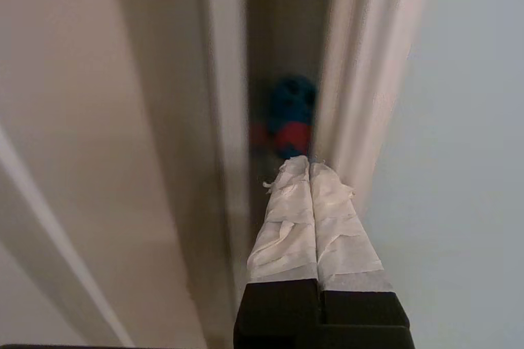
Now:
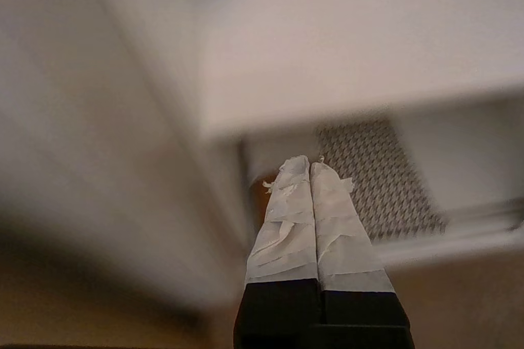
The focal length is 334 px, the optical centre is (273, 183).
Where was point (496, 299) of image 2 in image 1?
out of view
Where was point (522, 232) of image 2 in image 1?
out of view
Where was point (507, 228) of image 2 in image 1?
out of view
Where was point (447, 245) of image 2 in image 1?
out of view
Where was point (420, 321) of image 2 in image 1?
out of view
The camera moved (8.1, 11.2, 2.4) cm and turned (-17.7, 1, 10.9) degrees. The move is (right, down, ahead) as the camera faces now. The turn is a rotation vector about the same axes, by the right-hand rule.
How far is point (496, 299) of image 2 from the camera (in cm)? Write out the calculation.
Match in image 1: out of view, so can't triangulate
Depth by eye ≈ 79.8 cm
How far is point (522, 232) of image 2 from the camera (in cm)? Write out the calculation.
Match in image 1: out of view, so can't triangulate
Depth by eye ≈ 80.2 cm
